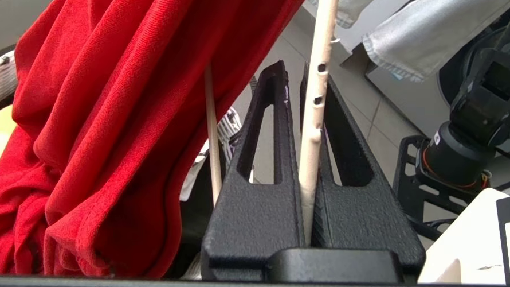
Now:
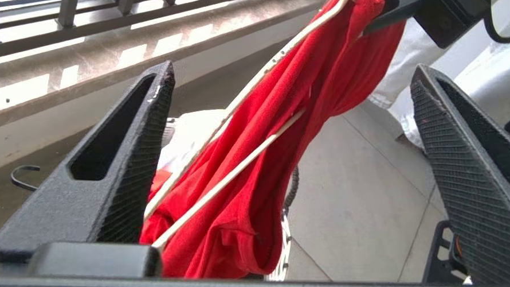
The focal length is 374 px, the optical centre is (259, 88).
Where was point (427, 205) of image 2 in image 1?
[371, 128]
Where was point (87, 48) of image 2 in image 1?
out of view
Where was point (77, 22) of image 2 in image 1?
out of view
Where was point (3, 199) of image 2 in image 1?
out of view
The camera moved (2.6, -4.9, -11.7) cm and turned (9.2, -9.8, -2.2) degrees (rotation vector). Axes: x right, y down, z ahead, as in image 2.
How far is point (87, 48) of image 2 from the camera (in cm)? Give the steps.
Match in image 1: out of view, so can't triangulate
Depth ≈ 75.5 cm
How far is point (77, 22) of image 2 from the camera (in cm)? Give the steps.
Match in image 1: out of view, so can't triangulate
Depth ≈ 70.7 cm
